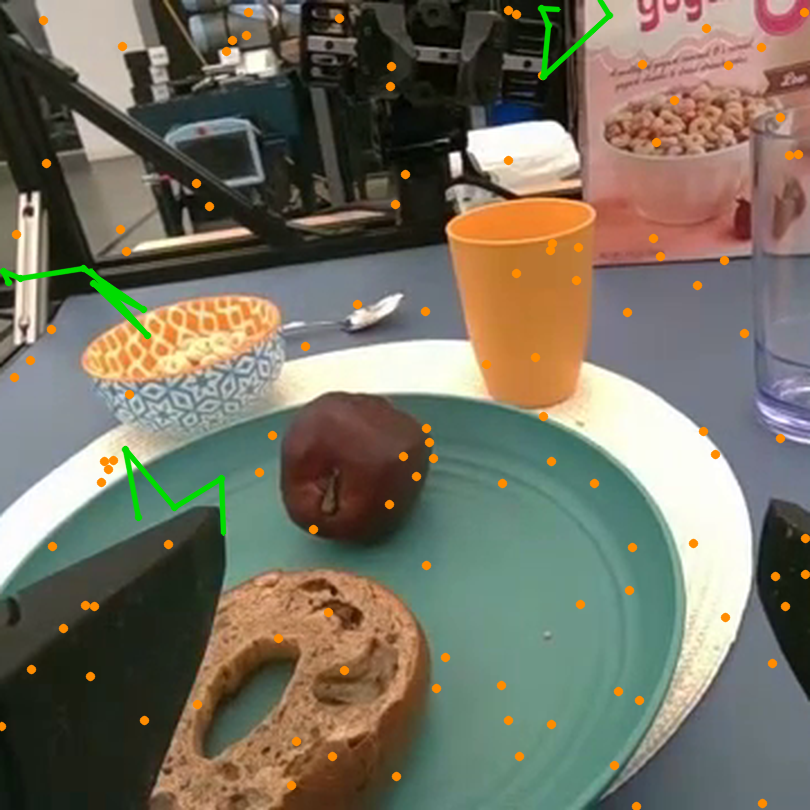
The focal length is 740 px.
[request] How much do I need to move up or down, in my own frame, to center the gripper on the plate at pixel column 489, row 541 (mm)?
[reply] down: 106
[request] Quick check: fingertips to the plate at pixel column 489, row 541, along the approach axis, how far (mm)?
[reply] 177
